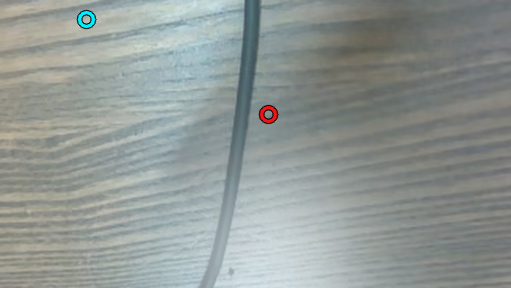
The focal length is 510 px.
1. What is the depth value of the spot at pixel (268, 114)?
approx. 154mm
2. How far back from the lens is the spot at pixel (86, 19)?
approx. 148mm
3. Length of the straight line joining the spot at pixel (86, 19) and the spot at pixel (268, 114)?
approx. 61mm
